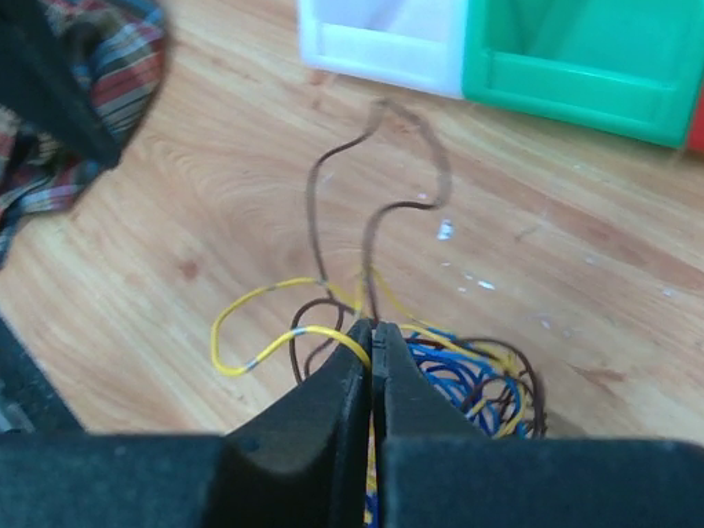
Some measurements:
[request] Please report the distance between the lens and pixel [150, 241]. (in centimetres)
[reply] 42.6 cm.
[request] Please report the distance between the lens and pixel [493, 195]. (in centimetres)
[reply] 33.1 cm.
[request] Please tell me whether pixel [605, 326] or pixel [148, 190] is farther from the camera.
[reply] Pixel [148, 190].
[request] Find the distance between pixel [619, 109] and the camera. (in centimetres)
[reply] 28.0 cm.
